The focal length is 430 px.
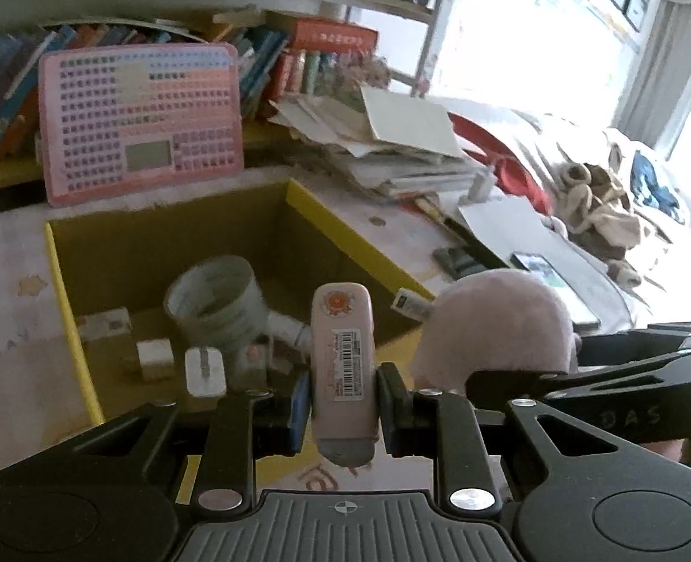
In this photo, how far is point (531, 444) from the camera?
73 millimetres

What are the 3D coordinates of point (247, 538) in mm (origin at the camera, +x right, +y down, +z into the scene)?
(-14, 36, 52)

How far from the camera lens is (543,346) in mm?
174

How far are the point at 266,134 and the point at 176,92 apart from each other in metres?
0.20

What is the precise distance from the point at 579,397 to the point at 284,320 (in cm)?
28.4

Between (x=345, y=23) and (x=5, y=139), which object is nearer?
(x=5, y=139)

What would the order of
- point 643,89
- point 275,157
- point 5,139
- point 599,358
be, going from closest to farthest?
point 599,358
point 5,139
point 275,157
point 643,89

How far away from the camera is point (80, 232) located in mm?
294

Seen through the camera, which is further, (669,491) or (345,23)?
(345,23)

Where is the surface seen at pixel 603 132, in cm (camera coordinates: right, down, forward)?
(159.9, -91.3, 221.2)

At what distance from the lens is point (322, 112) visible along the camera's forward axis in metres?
0.72

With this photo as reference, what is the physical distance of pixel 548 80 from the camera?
5.689 ft

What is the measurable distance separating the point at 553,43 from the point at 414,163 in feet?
5.04

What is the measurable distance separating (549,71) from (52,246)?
2090 millimetres

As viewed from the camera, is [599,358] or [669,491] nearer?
[669,491]

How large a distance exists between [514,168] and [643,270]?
0.95 meters

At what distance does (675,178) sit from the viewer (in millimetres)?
2666

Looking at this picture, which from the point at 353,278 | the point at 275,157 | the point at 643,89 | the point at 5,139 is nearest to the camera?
the point at 353,278

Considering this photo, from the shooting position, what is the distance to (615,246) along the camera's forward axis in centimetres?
151.5

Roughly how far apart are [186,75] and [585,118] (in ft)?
8.38

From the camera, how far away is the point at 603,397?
0.11 meters

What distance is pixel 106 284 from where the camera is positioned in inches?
13.25

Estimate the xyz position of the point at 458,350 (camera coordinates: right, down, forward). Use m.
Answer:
(0.052, 0.032, 0.191)
